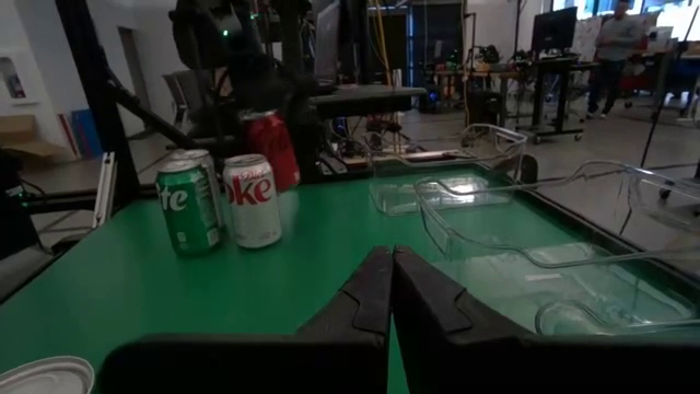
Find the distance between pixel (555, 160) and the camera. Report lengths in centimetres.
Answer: 341.1
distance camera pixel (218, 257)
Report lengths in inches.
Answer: 19.0
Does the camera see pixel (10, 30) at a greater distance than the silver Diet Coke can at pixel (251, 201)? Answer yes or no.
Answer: Yes.
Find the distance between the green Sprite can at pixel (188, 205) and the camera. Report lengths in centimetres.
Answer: 45.5
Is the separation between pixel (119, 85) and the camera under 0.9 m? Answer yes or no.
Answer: Yes.
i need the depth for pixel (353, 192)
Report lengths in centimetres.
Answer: 68.9
